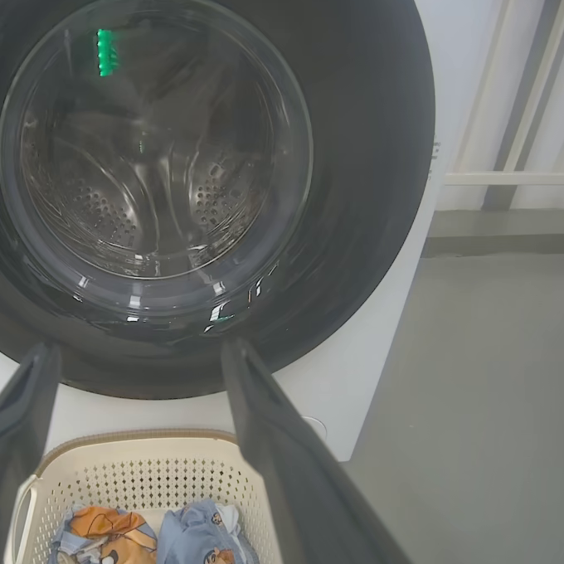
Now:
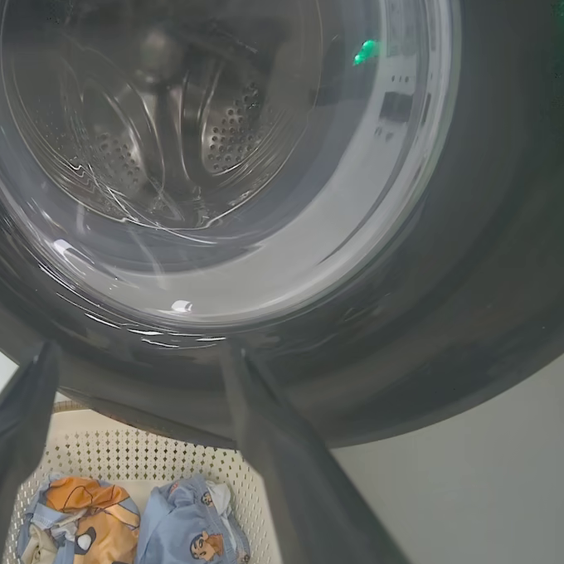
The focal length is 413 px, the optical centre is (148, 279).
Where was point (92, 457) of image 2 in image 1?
[110, 488]
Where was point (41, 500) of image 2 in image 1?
[67, 528]
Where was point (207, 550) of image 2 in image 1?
[219, 563]
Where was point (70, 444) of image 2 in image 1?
[89, 477]
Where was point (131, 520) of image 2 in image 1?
[149, 543]
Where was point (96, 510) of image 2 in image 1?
[117, 536]
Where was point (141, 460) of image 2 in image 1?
[155, 489]
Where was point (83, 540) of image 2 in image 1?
[107, 561]
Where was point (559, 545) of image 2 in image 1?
[551, 542]
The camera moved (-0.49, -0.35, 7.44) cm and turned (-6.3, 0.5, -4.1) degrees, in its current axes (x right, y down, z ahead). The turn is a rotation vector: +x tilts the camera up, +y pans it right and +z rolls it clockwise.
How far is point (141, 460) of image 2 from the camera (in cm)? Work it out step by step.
Same point in image 1: (155, 489)
Lens distortion: small
With the camera's turn undone = (155, 489) rotated by (6.3, -0.5, 4.1) degrees = (138, 435)
Shift in y = 435 − 460 = -25 px
Pixels from centre = 435 − 279 = 156 px
Depth = (focal length × move down − pixels from centre × move ahead) ÷ shift = (413 × (-0.35) − 156 × 7.44) ÷ (-25) = (-144.55 − 1160.64) ÷ (-25) = -1305.19 ÷ (-25) = 52.2 cm
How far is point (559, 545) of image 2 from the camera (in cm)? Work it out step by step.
Same point in image 1: (551, 542)
Lens distortion: too large to triangulate
Estimated depth ≈ 48.1 cm
